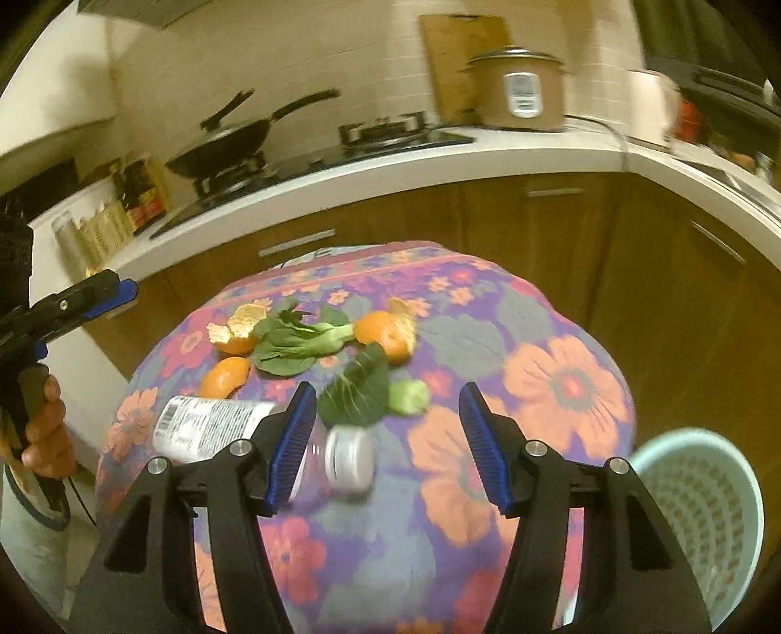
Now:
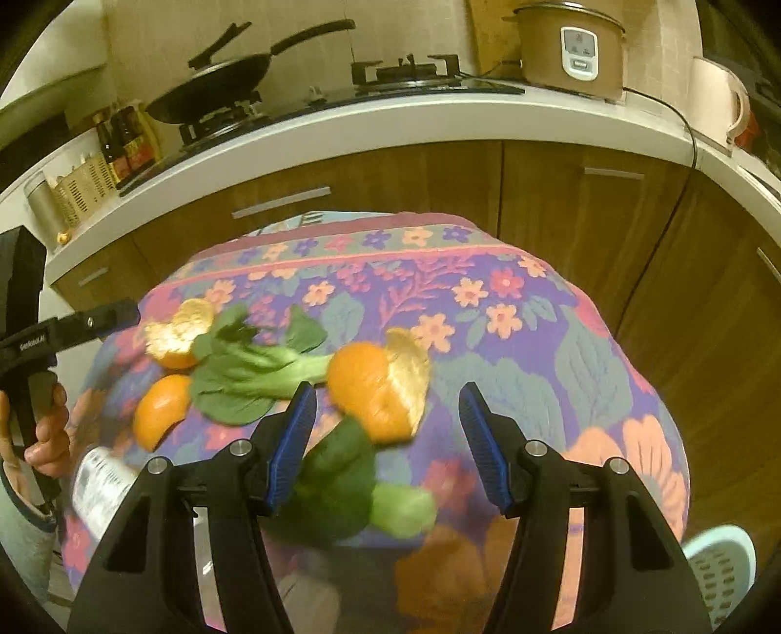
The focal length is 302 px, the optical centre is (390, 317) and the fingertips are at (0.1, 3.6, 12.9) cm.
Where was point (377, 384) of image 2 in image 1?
[385, 327]
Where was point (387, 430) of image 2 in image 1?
[394, 352]
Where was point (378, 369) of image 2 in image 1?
[385, 320]
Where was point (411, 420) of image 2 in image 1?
[409, 347]
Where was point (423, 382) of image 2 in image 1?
[413, 327]
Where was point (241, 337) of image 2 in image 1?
[293, 317]
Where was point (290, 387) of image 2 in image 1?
[329, 345]
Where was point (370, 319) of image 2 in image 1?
[376, 306]
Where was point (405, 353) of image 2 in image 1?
[401, 312]
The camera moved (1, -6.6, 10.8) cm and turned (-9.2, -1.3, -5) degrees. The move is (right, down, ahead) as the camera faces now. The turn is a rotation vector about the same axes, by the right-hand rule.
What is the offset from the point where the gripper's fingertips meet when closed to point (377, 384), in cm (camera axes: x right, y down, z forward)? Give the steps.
Same point in image 1: (385, 327)
Lens distortion: small
Corrected for the turn = (385, 327) rotated by (9.2, 1.3, 5) degrees = (393, 278)
Disparity in y = 278 − 384 = -106 px
Pixels from centre = 278 − 317 = -39 px
Depth = (focal length × move down − pixels from centre × move ahead) ÷ disparity = (302 × (-6.6) − (-39) × 10.8) ÷ (-106) = (-1993.2 − (-421.2)) ÷ (-106) = -1572 ÷ (-106) = 14.8 cm
Right of the camera = (x − centre x) × depth ÷ focal length = (377 − 390) × 14.8 ÷ 302 = -0.6 cm
Down from the camera = (y − centre y) × depth ÷ focal length = (384 − 317) × 14.8 ÷ 302 = 3.3 cm
Offset = (right, down, depth) − fingertips = (-0.6, 3.3, 14.8) − (0.1, 3.6, 12.9) = (-0.7, -0.3, 1.9) cm
Would the fingertips close on that exact spot? no
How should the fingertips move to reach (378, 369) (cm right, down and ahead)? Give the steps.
Same point in image 1: (385, 320)
Lens distortion: small
Corrected for the turn = (385, 320) rotated by (9.2, 1.3, 5) degrees = (394, 271)
Disparity in y = 271 − 369 = -98 px
Pixels from centre = 271 − 317 = -46 px
Depth = (focal length × move down − pixels from centre × move ahead) ÷ disparity = (302 × (-6.6) − (-46) × 10.8) ÷ (-98) = (-1993.2 − (-496.8)) ÷ (-98) = -1496.4 ÷ (-98) = 15.3 cm
Right of the camera = (x − centre x) × depth ÷ focal length = (378 − 390) × 15.3 ÷ 302 = -0.6 cm
Down from the camera = (y − centre y) × depth ÷ focal length = (369 − 317) × 15.3 ÷ 302 = 2.6 cm
Offset = (right, down, depth) − fingertips = (-0.6, 2.6, 15.3) − (0.1, 3.6, 12.9) = (-0.7, -1.0, 2.4) cm
Would the fingertips close on that exact spot? no
